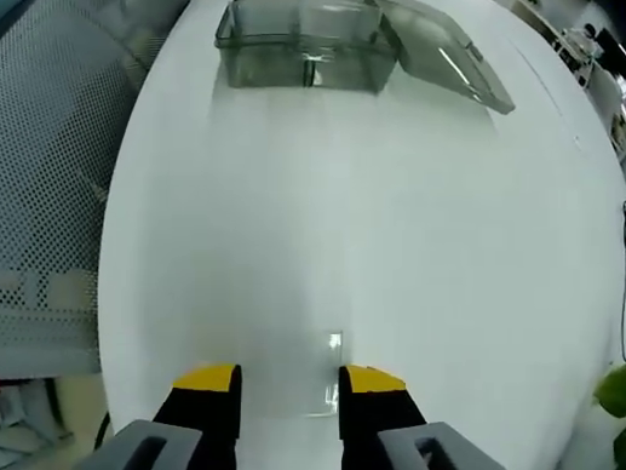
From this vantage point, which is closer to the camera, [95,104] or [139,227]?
[139,227]

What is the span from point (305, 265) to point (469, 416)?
0.152 metres

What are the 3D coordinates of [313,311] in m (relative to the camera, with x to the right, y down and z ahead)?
(0.000, 0.038, 0.124)

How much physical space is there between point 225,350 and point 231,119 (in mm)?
139

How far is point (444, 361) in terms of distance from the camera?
124 millimetres

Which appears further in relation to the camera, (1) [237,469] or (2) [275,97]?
(2) [275,97]

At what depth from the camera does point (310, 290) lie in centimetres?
12.7

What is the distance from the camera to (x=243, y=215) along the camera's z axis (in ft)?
0.438

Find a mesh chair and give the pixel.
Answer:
(10, 199)

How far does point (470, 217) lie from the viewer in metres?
0.149

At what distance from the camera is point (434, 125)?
0.544ft

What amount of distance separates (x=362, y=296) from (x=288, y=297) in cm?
3.8

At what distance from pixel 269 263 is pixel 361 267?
4.8cm

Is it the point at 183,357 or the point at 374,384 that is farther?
the point at 183,357

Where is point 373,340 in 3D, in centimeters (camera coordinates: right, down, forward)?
(3.3, 5.5, 12.3)

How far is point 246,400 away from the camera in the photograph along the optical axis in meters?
0.109

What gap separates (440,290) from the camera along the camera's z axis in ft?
0.440

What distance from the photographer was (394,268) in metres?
0.134
